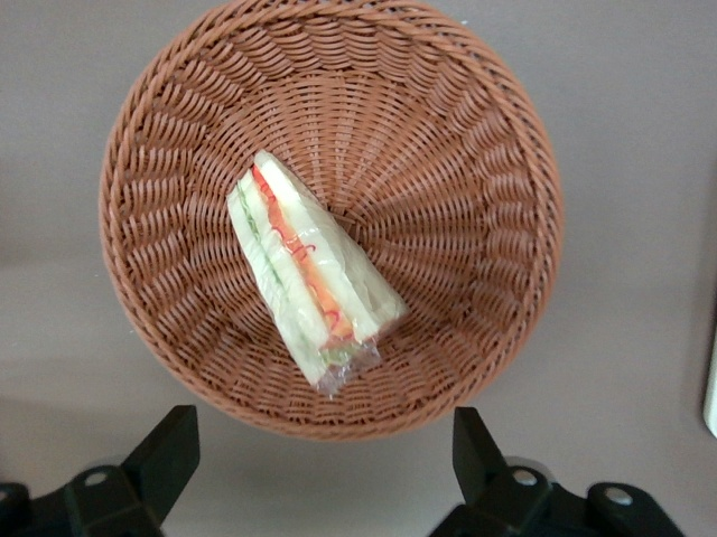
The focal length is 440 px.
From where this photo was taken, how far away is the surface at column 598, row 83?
29.0 cm.
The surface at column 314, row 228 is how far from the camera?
24.3 cm.
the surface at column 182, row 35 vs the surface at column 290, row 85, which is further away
The surface at column 290, row 85.
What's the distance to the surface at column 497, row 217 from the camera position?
29.9 cm.
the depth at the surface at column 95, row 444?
39.3 cm.
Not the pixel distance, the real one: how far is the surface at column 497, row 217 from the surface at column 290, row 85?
16.6 cm.
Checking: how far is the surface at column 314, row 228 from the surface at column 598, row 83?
21.8 cm.
